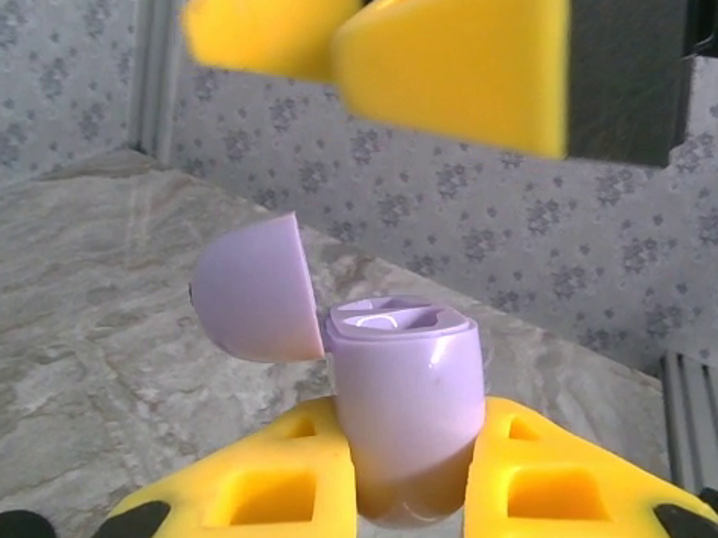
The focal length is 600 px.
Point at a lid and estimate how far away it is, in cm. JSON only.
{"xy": [259, 294], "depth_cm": 7.5}
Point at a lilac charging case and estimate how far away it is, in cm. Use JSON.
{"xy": [406, 385], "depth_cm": 7.2}
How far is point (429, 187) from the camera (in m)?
0.733
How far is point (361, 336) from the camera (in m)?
0.075
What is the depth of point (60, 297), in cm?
50.6
